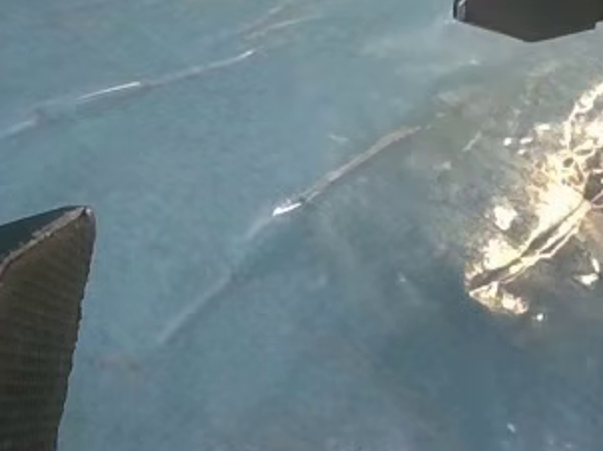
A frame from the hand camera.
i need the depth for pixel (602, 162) 31.1 cm
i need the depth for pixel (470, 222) 25.6 cm
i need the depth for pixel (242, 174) 23.7 cm
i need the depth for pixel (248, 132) 25.3 cm
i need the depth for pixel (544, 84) 34.6 cm
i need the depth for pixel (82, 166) 21.7 cm
